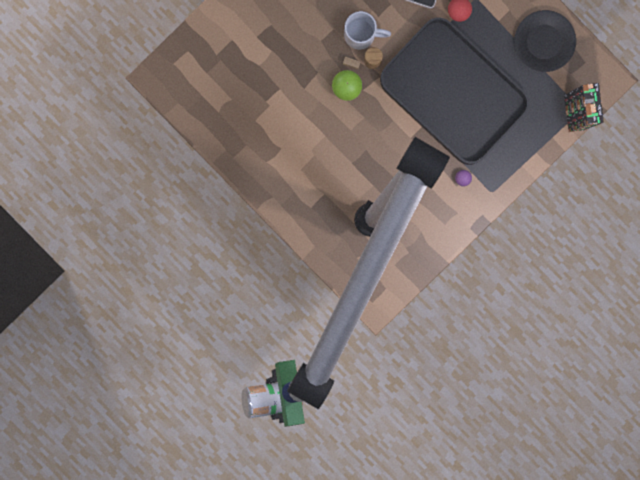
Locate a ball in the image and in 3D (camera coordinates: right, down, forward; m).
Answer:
(459, 9), at (0.326, -0.539, 2.371)

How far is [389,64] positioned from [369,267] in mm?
782

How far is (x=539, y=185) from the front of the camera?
10.055 ft

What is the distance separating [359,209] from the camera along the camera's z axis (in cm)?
239.7

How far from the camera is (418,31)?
2.39 meters

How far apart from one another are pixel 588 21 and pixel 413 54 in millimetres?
893

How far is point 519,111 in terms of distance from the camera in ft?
7.96

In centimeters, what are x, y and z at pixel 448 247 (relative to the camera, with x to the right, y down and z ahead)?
(30.8, 1.8, 243.2)

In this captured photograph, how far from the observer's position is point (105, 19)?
3061mm

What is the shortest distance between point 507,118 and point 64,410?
1.60 m

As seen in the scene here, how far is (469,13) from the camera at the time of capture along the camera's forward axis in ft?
7.82

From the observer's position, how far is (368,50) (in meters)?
2.37

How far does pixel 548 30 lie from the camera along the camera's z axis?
2423mm

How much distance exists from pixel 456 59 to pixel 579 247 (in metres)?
0.91

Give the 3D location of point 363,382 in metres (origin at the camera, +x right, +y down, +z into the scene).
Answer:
(0.132, 0.431, 3.069)

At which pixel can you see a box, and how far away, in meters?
[584, 107], 2.263 meters

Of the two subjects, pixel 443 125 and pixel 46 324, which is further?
pixel 46 324

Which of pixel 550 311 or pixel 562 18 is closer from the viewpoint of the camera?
pixel 562 18
